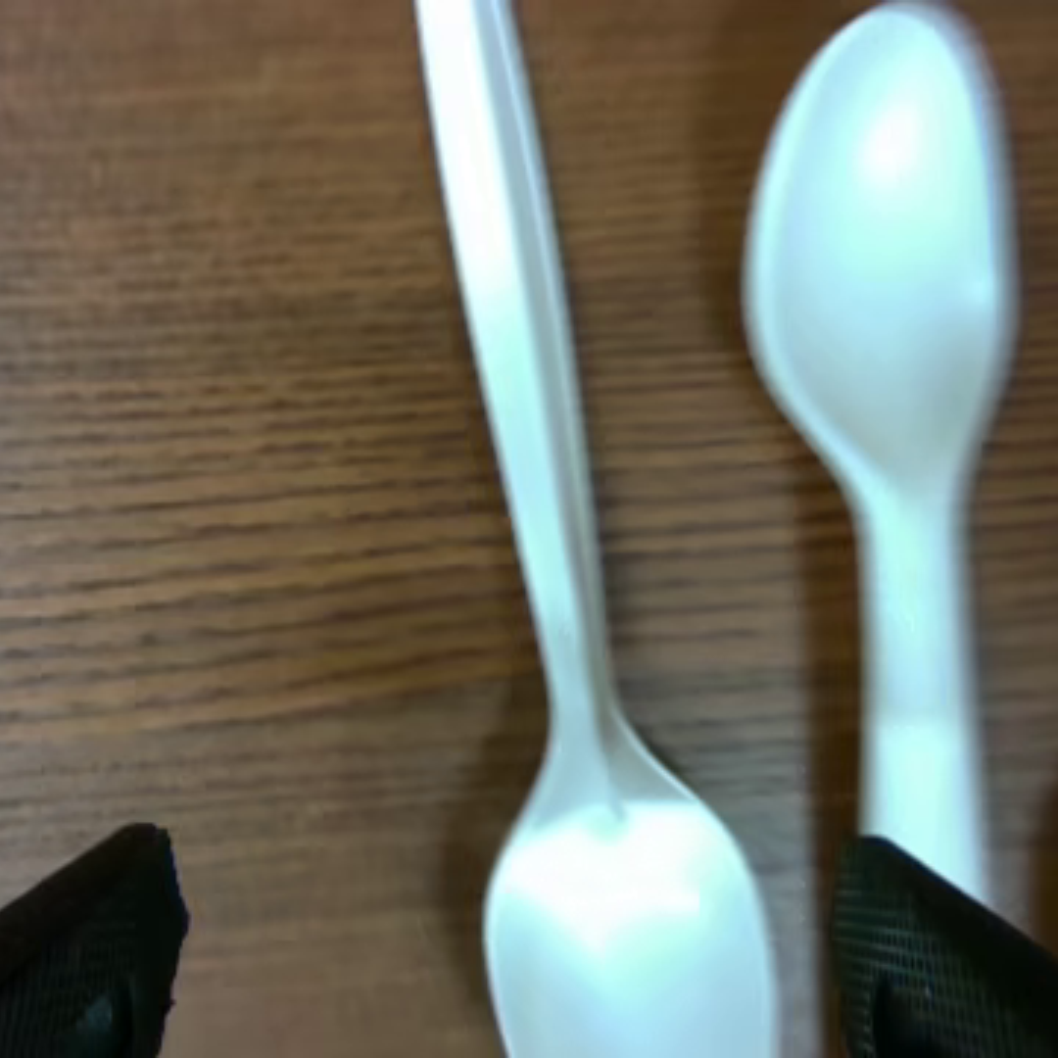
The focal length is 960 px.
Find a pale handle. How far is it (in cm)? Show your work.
Pixel: (927, 789)
Edge pixels: (866, 705), (974, 700)
Size in the image = sqrt((974 - 866)^2 + (705 - 700)^2) = 108 px
Real size ≈ 1.5 cm
Depth = focal length * real size / size in the image = 960 * 1.5 / 108 = 13.3 cm
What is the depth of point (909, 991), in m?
0.076
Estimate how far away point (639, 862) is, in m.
0.121
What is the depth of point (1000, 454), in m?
0.131
